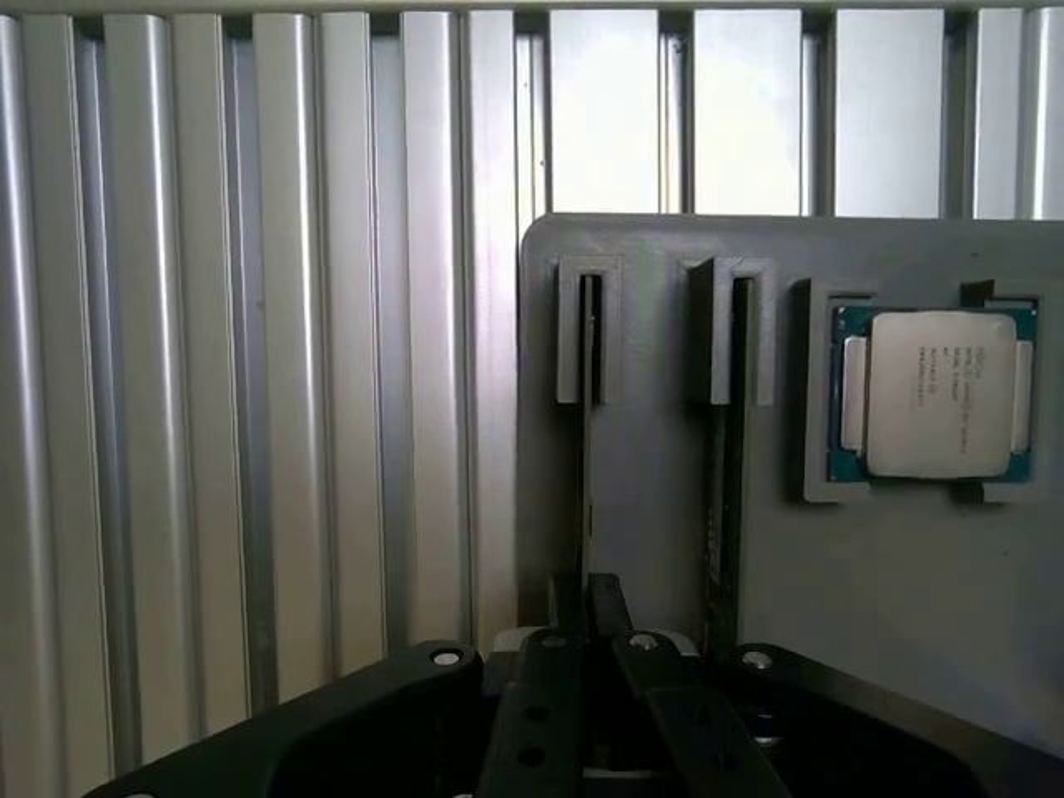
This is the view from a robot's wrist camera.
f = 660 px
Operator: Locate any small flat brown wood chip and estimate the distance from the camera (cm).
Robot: This photo doesn't show any small flat brown wood chip.
Operator: Find any ram and give the pixel.
Robot: (587, 431)
Operator: Where in the image can you see the processor chip?
Robot: (926, 393)
Operator: Give a pixel on a grey holder, and its distance along the optical axis in cm.
Robot: (898, 584), 18.2 centimeters
